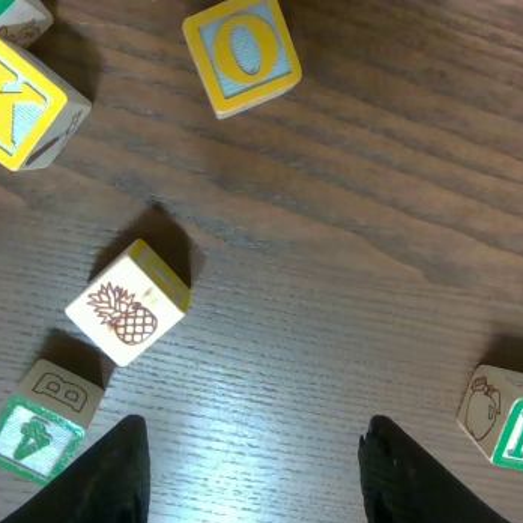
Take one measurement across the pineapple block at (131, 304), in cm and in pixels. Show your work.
Real size ≈ 2.9 cm
Edges: (100, 273), (161, 334)
Apparent size = √((161 - 100)² + (334 - 273)²) = 86 px
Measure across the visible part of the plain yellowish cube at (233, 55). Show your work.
Real size ≈ 3.0 cm
Edges: (199, 70), (289, 33)
Apparent size = √((289 - 199)² + (70 - 33)²) = 97 px
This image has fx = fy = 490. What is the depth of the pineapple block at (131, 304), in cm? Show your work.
Distance from the camera = focal length × real size / apparent size = 490 × 2.9 / 86 = 16.5 cm
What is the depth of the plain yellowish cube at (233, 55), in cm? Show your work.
Distance from the camera = focal length × real size / apparent size = 490 × 3.0 / 97 = 15.2 cm
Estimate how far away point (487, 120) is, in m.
0.19
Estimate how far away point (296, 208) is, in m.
0.19
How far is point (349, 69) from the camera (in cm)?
18.0
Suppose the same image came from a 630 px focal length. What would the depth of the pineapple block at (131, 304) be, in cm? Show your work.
Distance from the camera = focal length × real size / apparent size = 630 × 2.9 / 86 = 21.2 cm
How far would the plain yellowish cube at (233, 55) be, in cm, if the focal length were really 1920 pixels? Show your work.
Distance from the camera = focal length × real size / apparent size = 1920 × 3.0 / 97 = 59.4 cm
